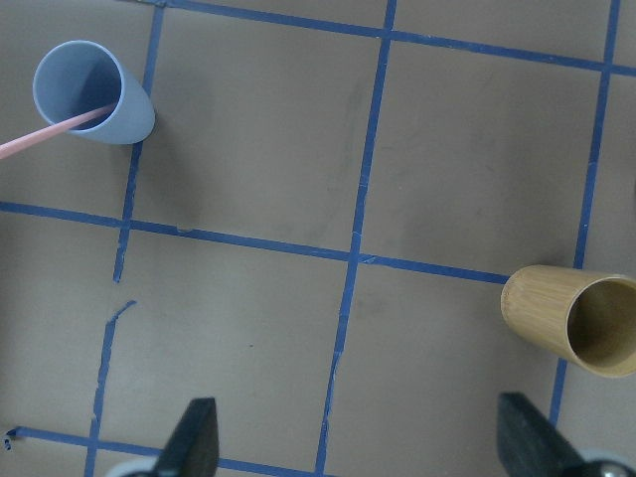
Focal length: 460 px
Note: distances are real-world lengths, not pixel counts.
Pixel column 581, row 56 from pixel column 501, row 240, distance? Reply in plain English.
Around 213 millimeters.
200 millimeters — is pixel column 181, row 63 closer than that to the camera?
No.
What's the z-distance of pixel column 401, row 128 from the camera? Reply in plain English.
I'd estimate 486 millimeters.
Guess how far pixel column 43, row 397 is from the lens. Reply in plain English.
492 millimeters or so.
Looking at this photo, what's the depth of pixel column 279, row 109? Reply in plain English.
Close to 486 millimeters.
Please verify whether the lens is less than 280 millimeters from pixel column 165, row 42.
No.
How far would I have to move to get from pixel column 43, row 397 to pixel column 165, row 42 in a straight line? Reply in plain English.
roughly 403 millimeters
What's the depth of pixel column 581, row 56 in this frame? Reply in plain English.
The camera is 484 millimeters from pixel column 581, row 56.
